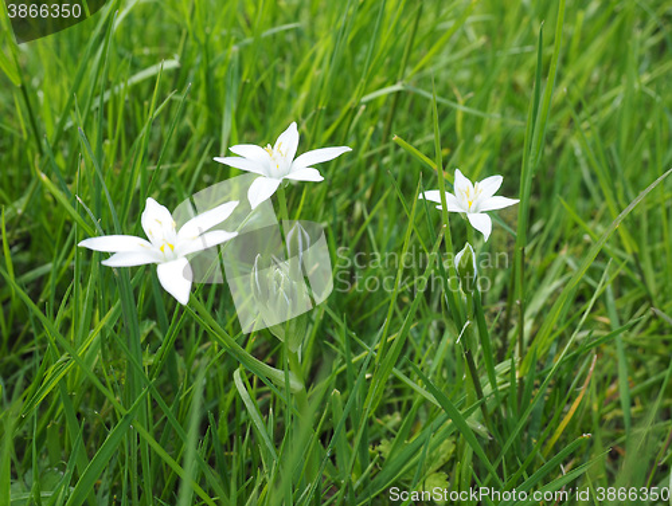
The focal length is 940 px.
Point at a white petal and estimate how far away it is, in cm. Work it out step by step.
Location: (116, 243)
Edge pixels: (77, 244), (151, 243)
Apparent span = √((151 - 77)² + (244 - 243)²) = 74 px
True span ≈ 1.7 cm
Depth = focal length × true span / apparent span = 940 × 1.7 / 74 = 21.6 cm
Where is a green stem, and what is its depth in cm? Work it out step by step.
Location: (471, 356)
Edge pixels: (467, 293), (488, 426)
Apparent span = √((488 - 467)² + (426 - 293)²) = 135 px
True span ≈ 3.8 cm
Depth = focal length × true span / apparent span = 940 × 3.8 / 135 = 26.5 cm
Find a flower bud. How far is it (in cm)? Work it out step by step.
Location: (467, 269)
Edge pixels: (467, 243), (468, 291)
Apparent span = √((468 - 467)² + (291 - 243)²) = 48 px
True span ≈ 1.3 cm
Depth = focal length × true span / apparent span = 940 × 1.3 / 48 = 25.5 cm
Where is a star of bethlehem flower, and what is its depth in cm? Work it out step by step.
Location: (165, 244)
Edge pixels: (78, 244), (237, 232)
Apparent span = √((237 - 78)² + (244 - 232)²) = 159 px
True span ≈ 3.8 cm
Depth = focal length × true span / apparent span = 940 × 3.8 / 159 = 22.5 cm
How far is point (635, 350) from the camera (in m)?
0.343
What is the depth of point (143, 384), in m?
0.254
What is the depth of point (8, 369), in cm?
31.6
